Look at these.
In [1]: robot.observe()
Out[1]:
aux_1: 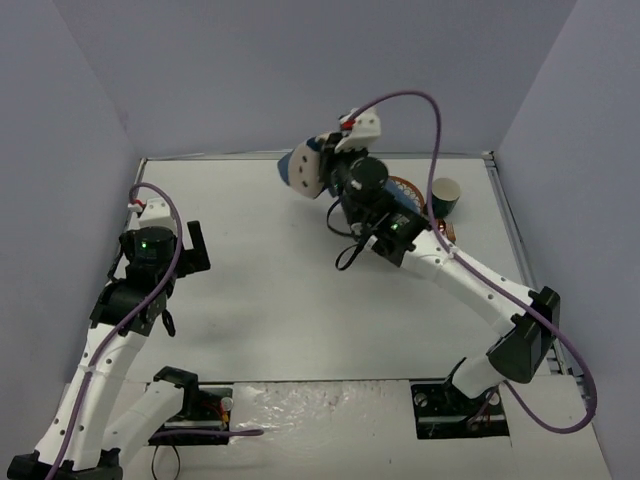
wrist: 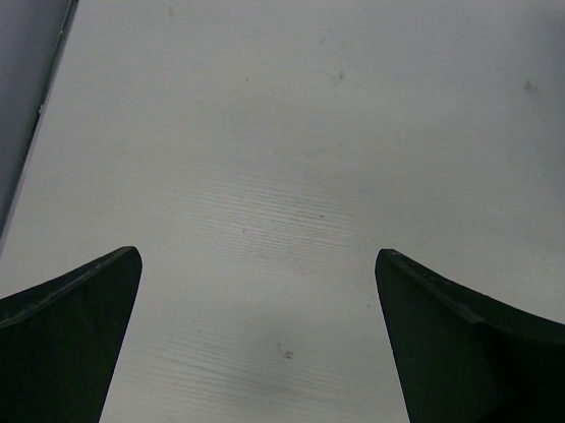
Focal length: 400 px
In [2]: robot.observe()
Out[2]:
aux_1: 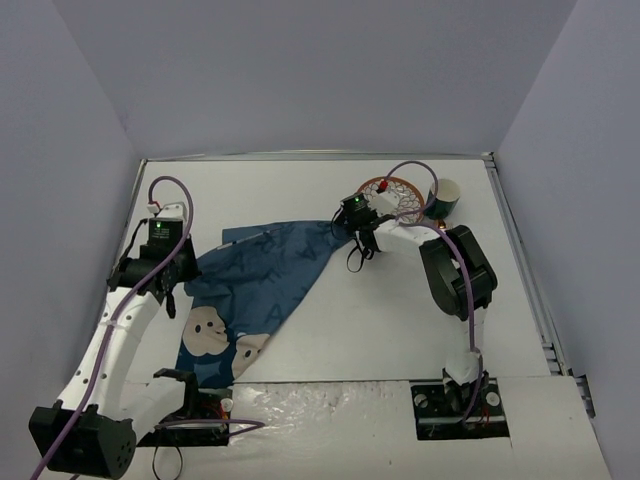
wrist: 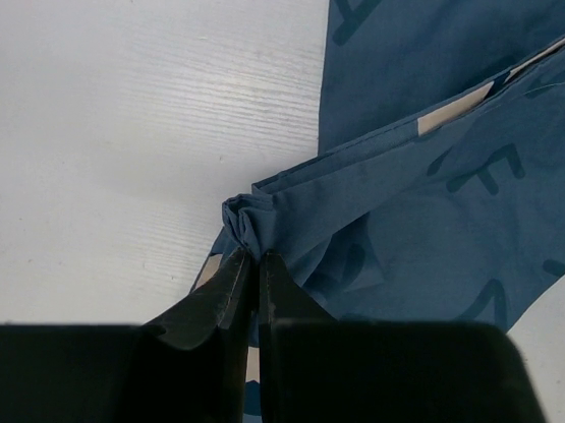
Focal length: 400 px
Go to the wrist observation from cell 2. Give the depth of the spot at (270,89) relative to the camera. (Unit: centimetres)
28.8
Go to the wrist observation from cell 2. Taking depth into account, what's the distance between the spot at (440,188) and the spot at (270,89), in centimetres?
14.6
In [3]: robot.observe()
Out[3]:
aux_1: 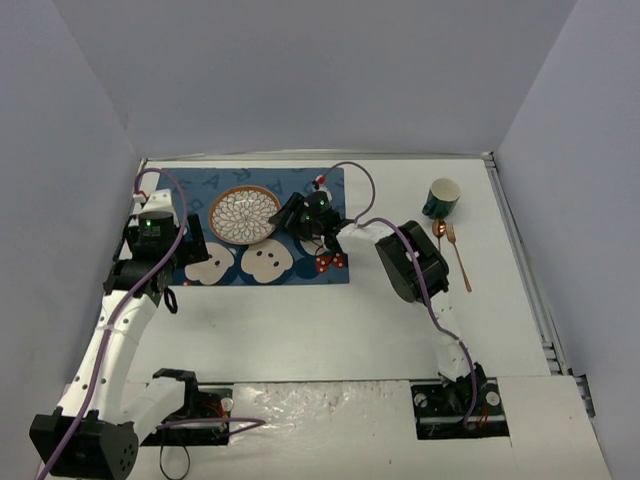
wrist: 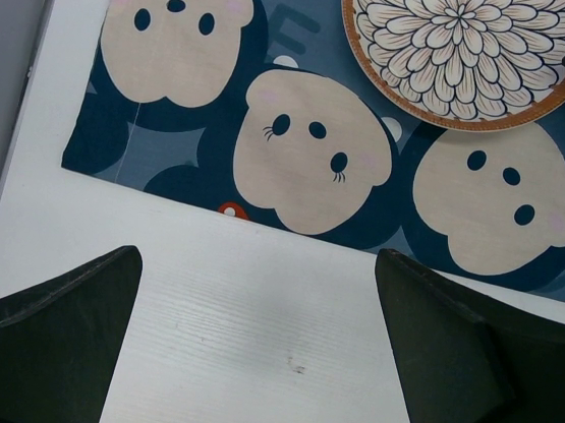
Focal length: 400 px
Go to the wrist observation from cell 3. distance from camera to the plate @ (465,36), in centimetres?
33.0
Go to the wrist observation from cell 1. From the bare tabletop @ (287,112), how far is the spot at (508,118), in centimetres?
21.9
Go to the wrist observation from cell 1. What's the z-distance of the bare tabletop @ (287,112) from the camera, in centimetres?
39.2
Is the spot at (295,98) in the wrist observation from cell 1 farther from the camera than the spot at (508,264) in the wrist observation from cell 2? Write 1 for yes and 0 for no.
1
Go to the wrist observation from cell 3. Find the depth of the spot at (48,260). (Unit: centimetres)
33.2
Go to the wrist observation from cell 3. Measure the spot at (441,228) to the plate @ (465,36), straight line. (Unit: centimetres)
16.1
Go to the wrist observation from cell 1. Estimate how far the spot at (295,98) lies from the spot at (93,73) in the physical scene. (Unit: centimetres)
20.9
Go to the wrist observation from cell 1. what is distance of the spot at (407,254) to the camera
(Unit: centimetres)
37.1
